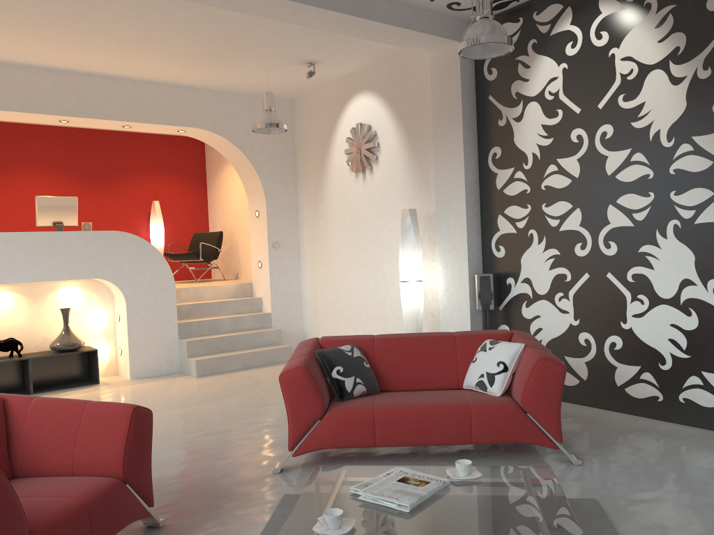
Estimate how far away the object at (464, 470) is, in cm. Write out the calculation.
Edges: (446, 473), (481, 473)
Real span ≈ 16.3 cm
Span in pixels = 481 - 446 = 35 px
Focal length ≈ 620 px
Distance = focal length × real span / span in pixels = 620 × 16.3 / 35 = 288.7 cm
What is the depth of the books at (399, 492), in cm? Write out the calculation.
Edges: (350, 490), (449, 481)
Real span ≈ 44.8 cm
Span in pixels = √((449 - 350)² + (490 - 481)²) = 99 px
Distance = focal length × real span / span in pixels = 620 × 44.8 / 99 = 280.6 cm
